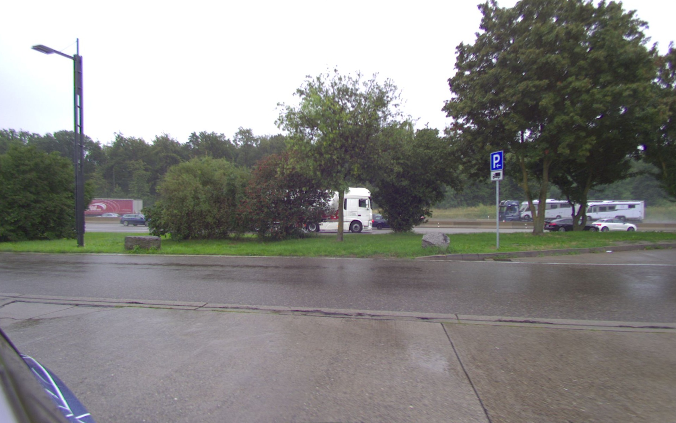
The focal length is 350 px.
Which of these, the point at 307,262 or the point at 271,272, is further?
the point at 271,272

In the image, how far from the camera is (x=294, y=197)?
653 inches

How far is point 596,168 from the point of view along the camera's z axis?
18.2 meters

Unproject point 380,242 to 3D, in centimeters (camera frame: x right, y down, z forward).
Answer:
(196, 131, 1460)

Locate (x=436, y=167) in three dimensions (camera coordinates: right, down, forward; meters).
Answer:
(5.77, -2.33, 19.55)

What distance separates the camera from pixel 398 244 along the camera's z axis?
13.4m

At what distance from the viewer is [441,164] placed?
19.7 metres

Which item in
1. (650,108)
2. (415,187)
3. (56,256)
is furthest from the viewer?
(415,187)

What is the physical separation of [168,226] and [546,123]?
18.5 metres

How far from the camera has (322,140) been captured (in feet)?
44.4

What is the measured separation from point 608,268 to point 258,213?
1242 centimetres

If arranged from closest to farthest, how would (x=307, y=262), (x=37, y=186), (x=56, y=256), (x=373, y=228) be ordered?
(x=307, y=262) → (x=56, y=256) → (x=37, y=186) → (x=373, y=228)

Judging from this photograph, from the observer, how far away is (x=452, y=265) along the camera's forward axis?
9.35 metres

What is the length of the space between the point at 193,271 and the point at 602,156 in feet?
64.3

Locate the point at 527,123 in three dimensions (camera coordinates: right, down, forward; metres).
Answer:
(7.67, -3.29, 13.79)

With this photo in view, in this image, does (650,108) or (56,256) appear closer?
(650,108)

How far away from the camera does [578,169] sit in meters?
17.5

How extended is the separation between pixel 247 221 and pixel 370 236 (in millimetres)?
6169

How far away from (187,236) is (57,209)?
8270 millimetres

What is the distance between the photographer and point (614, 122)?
43.8 feet

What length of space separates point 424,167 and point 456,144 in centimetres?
247

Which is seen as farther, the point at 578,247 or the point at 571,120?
the point at 571,120

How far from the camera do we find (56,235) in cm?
2026
